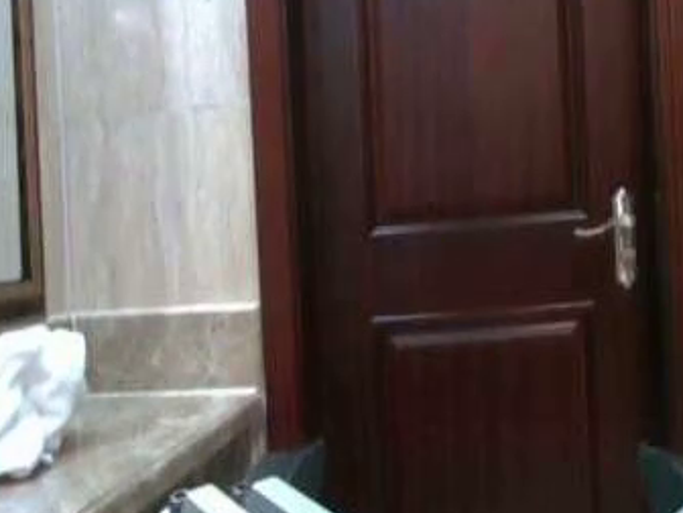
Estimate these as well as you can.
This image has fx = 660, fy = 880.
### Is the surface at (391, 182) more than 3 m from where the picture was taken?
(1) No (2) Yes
1

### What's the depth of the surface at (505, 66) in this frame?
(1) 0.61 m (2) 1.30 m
2

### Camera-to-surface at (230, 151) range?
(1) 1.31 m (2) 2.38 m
1

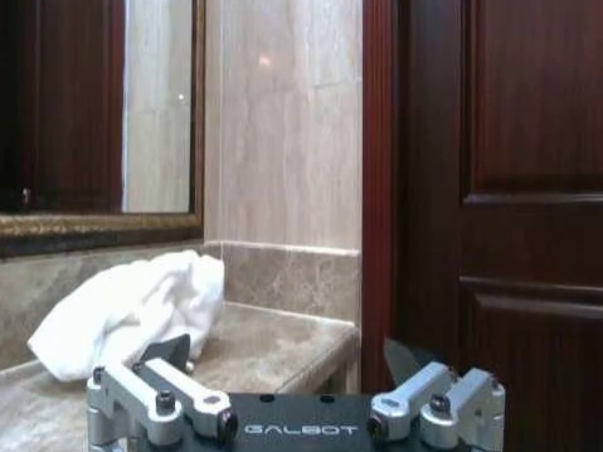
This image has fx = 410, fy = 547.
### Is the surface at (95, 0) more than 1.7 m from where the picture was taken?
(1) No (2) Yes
1

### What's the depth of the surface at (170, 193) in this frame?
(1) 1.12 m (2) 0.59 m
1

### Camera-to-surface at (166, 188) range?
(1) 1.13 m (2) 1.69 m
1

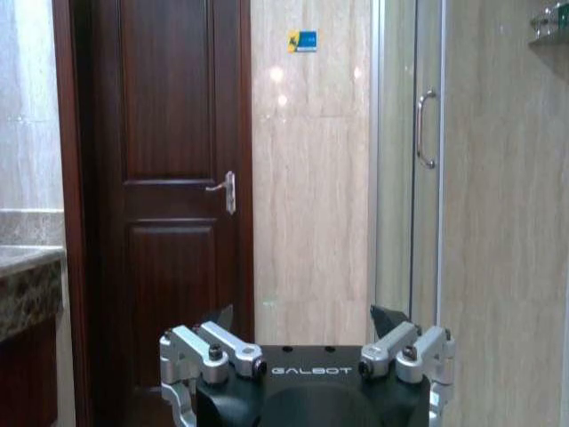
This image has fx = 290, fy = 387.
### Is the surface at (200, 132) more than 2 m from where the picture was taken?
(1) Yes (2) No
2

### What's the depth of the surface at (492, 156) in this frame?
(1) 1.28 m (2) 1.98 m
1

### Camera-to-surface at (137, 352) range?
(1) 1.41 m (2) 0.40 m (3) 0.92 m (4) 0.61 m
1

